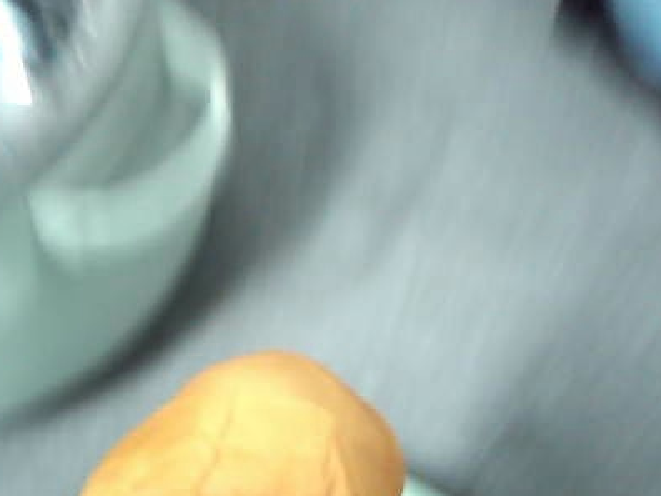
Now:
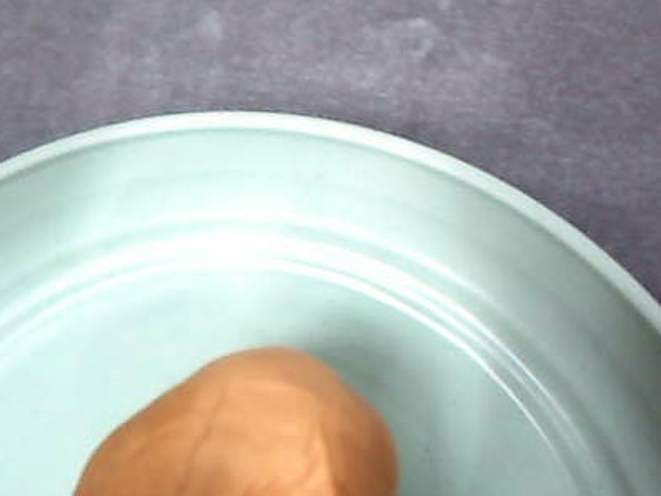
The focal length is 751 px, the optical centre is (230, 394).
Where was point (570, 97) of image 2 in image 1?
out of view
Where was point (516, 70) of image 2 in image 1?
[536, 485]
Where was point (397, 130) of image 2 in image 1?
out of view
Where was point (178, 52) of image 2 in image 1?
hidden
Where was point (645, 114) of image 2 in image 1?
out of view
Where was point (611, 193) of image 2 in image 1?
out of view
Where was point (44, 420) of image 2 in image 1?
out of view
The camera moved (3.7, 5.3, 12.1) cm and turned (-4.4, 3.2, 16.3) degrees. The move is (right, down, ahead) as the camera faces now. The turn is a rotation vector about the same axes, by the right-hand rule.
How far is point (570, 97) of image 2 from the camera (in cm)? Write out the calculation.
In image 1: out of view, so can't triangulate
Estimated depth ~ 16.4 cm
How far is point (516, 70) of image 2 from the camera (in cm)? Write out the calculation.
In image 1: (536, 485)
Lens distortion: small
Without the rotation = (536, 485) rotated by (4.4, -3.2, -16.3) degrees = (493, 345)
Disparity in y = 345 - 70 = 275 px
Pixels from centre = 345 - 394 = -49 px
Depth = (focal length * move down - pixels from centre * move ahead) / disparity = (751 * 5.3 - (-49) * 12.1) / 275 = (3980.3 - (-592.9)) / 275 = 4573.2 / 275 = 16.6 cm
